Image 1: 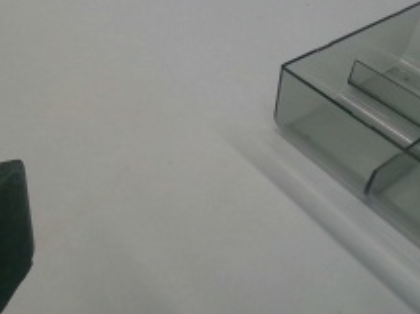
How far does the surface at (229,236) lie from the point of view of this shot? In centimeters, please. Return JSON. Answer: {"answer_cm": 18.9}
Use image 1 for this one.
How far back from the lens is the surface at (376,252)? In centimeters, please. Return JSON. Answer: {"answer_cm": 18.8}
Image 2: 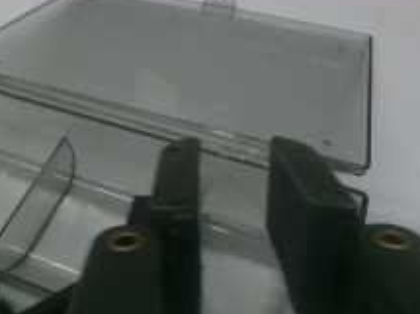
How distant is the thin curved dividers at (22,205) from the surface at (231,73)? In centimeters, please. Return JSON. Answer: {"answer_cm": 12.6}
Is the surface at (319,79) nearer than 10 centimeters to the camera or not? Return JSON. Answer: {"answer": false}
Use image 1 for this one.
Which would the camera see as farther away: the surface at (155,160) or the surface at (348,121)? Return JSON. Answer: {"answer": "surface at (155,160)"}
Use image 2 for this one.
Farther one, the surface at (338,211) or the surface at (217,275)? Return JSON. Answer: {"answer": "surface at (217,275)"}
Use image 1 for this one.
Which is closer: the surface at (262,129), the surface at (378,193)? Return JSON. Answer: {"answer": "surface at (378,193)"}
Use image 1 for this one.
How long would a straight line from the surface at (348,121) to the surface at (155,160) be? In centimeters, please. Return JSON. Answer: {"answer_cm": 9.5}
